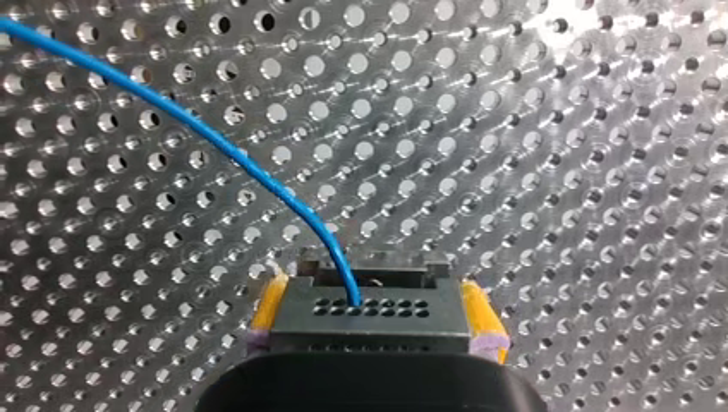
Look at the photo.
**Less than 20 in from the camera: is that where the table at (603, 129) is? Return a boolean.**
true

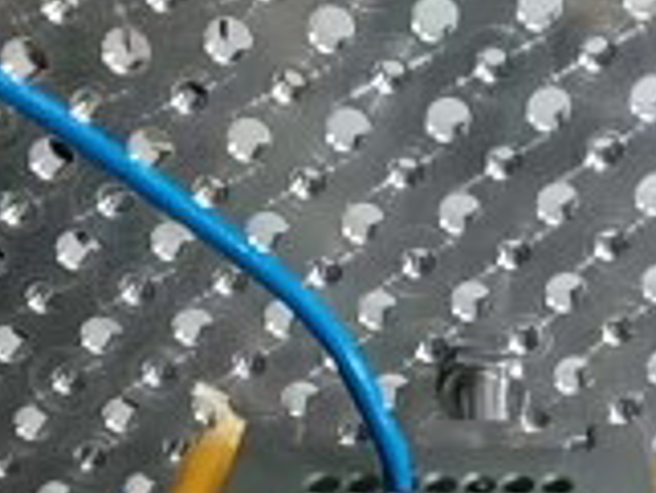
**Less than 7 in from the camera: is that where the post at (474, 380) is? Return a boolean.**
false

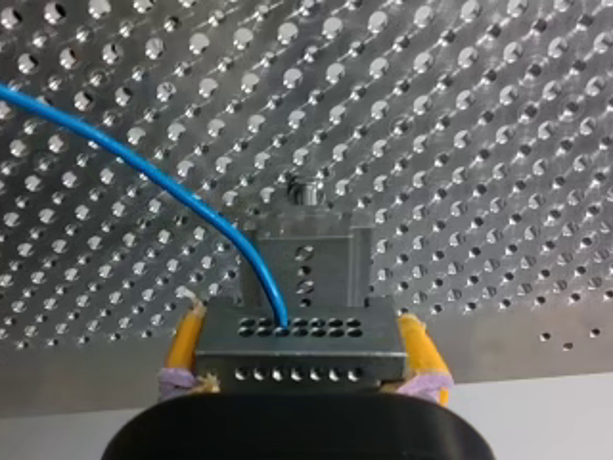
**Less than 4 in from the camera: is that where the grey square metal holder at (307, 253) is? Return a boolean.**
false

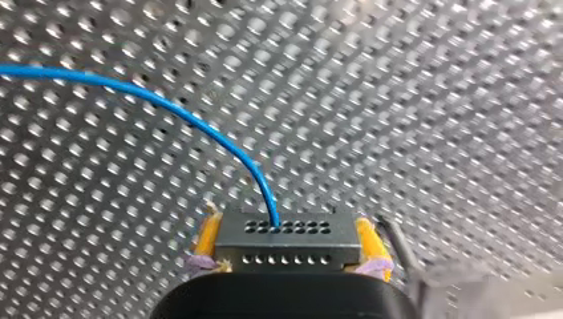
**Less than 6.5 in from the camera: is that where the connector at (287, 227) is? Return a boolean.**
true

